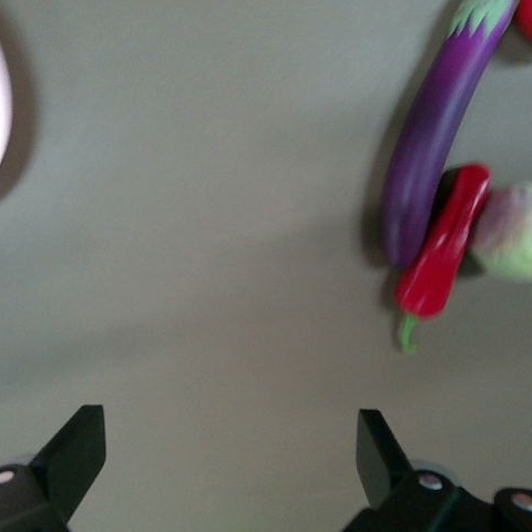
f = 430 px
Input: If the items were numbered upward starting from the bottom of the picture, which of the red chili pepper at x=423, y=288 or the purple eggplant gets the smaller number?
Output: the red chili pepper
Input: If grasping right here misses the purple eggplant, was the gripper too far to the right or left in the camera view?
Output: left
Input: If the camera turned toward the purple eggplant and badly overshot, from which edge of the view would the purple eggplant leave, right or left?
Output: left
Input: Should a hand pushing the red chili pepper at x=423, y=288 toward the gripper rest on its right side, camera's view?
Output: yes
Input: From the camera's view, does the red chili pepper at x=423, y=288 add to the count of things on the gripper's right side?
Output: yes
